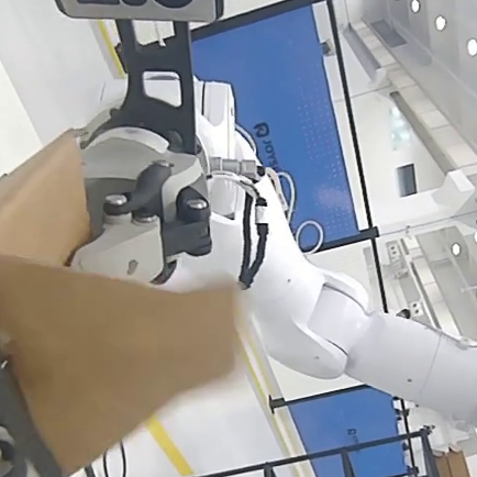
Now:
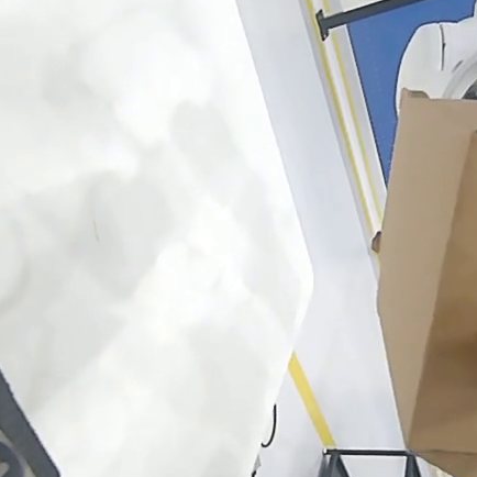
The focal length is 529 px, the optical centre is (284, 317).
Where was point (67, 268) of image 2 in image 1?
out of view
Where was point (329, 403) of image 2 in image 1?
[179, 432]
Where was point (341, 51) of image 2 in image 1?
hidden
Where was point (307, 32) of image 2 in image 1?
[108, 64]
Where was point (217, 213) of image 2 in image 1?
out of view
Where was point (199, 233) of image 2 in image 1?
out of view
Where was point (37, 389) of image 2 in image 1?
out of view
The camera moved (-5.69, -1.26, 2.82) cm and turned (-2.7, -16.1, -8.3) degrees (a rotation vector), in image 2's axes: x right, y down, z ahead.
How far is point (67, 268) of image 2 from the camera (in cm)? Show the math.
In image 1: out of view, so can't triangulate
Depth by eye: about 31.2 cm
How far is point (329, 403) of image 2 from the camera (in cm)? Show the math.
In image 1: (179, 432)
Lens distortion: small
Without the rotation = (179, 432) rotated by (2.7, 16.1, 8.3) degrees = (316, 399)
Shift in x = 316 - 329 = -13 px
Pixels from centre = 316 - 284 = 32 px
Depth = (focal length * move right - pixels from centre * move ahead) / shift = (529 * (-5.69) - 32 * 2.82) / (-13) = (-3010.01 - 90.24) / (-13) = -3100.25 / (-13) = 238.5 cm
